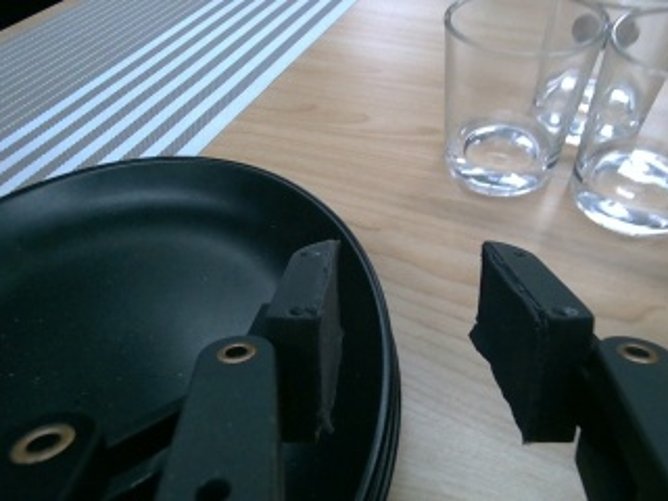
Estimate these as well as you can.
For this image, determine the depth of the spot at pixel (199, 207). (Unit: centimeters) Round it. Roughly 22 centimeters.
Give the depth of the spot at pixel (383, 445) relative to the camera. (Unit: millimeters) Roughly 133 millimeters.
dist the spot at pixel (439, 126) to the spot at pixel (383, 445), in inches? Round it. Roughly 9 inches.
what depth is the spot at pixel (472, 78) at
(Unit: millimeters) Roughly 203 millimeters.
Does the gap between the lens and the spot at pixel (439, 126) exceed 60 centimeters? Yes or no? No.
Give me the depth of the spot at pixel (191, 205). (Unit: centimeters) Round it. Roughly 22 centimeters.
